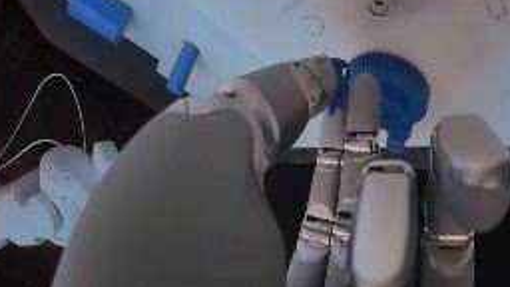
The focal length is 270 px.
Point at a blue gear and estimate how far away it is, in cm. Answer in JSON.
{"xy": [387, 86], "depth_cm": 16.1}
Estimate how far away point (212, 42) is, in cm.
23.0
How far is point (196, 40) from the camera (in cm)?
23.7
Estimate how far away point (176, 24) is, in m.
0.229
